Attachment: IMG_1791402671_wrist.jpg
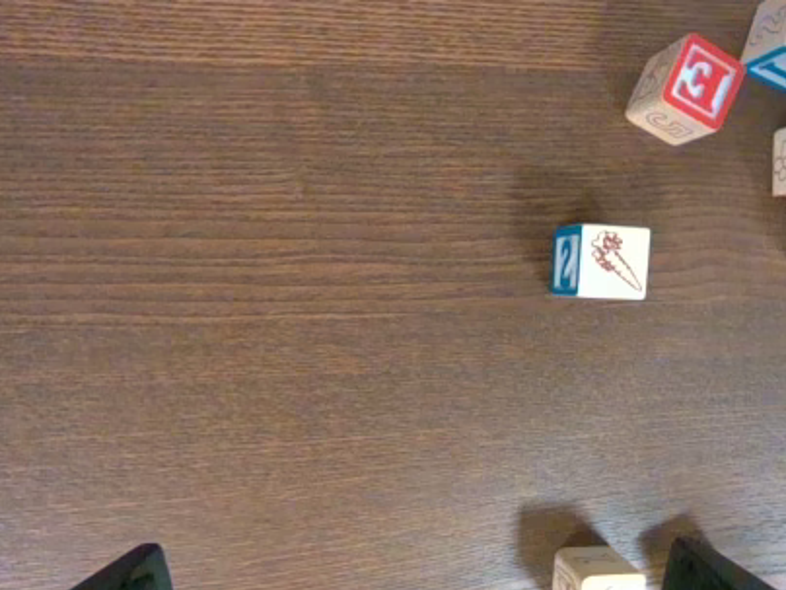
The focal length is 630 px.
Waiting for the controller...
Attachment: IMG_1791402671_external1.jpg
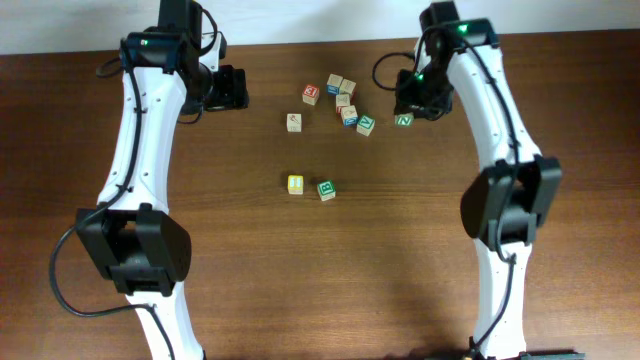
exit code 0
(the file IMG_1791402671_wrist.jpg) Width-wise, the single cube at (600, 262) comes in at 4.0 centimeters.
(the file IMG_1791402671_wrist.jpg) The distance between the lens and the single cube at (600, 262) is 25.9 centimeters.
